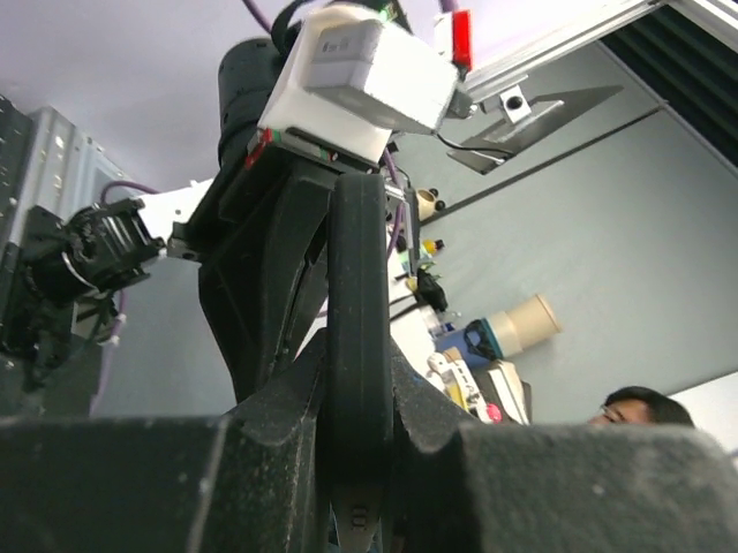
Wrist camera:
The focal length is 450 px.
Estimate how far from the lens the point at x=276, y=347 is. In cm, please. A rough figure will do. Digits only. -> 20
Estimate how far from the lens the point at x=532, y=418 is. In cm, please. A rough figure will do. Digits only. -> 242
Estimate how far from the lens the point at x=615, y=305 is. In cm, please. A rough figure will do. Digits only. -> 254
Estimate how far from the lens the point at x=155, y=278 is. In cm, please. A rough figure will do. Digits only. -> 71
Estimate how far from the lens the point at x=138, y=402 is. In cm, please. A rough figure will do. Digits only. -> 57
